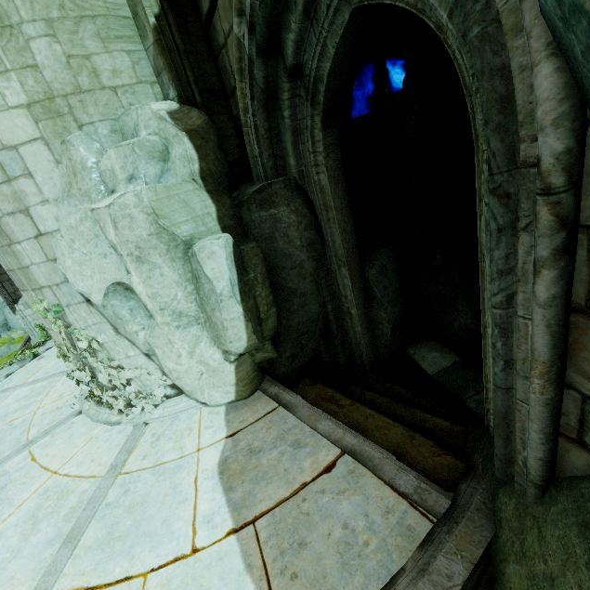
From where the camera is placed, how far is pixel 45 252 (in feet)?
15.1

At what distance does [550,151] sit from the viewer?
4.34ft

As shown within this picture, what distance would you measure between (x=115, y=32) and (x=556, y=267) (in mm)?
5597

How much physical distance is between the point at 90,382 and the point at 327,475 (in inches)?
183

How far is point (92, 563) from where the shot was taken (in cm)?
350

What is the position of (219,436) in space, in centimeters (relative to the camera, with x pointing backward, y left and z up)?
(-475, 120, -225)

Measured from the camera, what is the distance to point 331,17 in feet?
9.84

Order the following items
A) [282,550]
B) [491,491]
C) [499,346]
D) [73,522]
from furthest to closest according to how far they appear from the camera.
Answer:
[73,522]
[282,550]
[491,491]
[499,346]

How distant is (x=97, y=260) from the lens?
171 inches

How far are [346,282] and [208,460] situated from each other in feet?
11.5

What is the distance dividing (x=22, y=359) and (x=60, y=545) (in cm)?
875

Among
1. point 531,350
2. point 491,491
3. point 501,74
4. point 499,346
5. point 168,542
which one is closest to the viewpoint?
point 501,74

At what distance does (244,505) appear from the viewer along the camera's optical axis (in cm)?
362

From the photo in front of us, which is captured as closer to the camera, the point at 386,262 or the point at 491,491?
the point at 491,491

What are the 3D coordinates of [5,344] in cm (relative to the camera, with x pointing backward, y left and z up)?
(-2020, 1967, -334)

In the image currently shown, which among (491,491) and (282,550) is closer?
(491,491)

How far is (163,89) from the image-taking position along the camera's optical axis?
438 centimetres

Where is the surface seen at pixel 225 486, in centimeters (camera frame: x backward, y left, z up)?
(-393, 92, -252)

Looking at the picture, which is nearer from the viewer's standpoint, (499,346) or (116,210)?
(499,346)

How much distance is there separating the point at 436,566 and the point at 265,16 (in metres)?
5.45

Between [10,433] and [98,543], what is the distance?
184 inches

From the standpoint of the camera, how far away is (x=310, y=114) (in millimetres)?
3984

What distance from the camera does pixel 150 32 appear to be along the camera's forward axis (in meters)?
4.01
